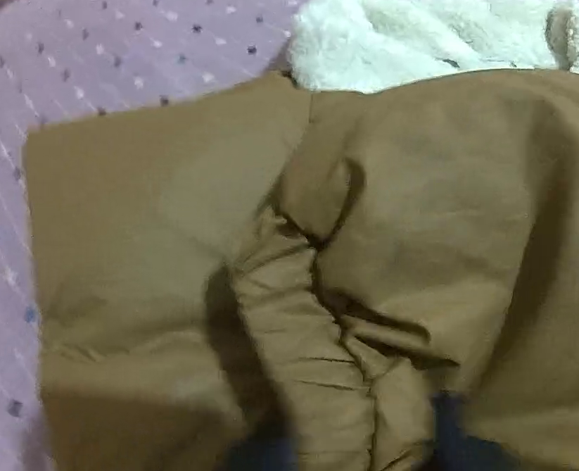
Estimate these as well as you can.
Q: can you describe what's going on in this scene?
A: a big piece of brown fabric, maybe a garment, is spread over a light purple surface dotted with small dark and pale marks. it's gathered and creased through the middle, and something white and fluffy sits along the top. a couple of blurry dark shapes show at the bottom edge.
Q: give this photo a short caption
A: rumpled brown fabric on a patterned purple sheet
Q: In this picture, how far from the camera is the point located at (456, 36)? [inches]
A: I'd estimate 11 inches.
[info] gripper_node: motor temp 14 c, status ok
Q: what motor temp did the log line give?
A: 14 c
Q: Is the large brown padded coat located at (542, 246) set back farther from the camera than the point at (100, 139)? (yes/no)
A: no
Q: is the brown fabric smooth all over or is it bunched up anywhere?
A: bunched up and wrinkled in the middle
